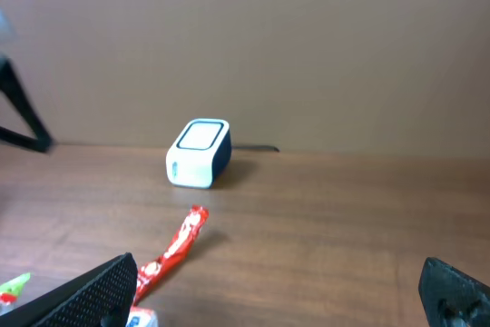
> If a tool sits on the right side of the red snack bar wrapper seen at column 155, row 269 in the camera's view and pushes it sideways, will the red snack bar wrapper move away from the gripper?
yes
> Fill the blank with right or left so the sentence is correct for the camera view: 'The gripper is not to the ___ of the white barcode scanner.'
left
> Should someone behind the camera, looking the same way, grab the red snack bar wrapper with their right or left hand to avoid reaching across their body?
left
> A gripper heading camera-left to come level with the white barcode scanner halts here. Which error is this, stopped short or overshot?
stopped short
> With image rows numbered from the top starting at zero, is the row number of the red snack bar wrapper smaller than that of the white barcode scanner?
no
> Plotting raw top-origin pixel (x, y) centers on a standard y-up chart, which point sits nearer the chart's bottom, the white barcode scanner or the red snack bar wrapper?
the white barcode scanner
